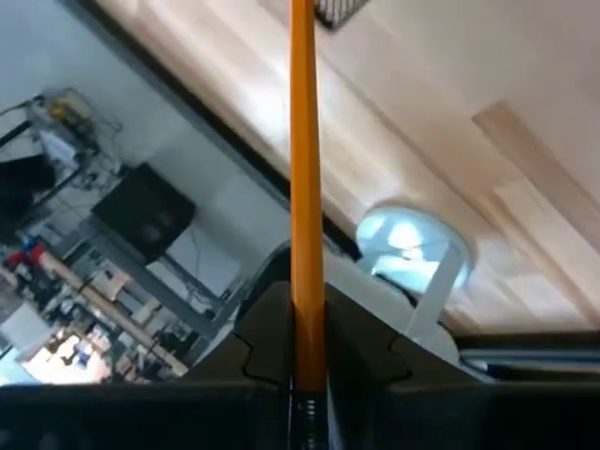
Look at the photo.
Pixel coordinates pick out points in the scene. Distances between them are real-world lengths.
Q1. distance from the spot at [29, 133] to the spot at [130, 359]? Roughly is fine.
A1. Approximately 190 cm.

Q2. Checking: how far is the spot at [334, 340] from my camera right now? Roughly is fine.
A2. I'd estimate 8 cm.

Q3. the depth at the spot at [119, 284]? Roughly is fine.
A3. About 288 cm.

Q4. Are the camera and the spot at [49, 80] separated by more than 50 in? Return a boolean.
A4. True

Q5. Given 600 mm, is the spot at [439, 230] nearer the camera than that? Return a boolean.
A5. True

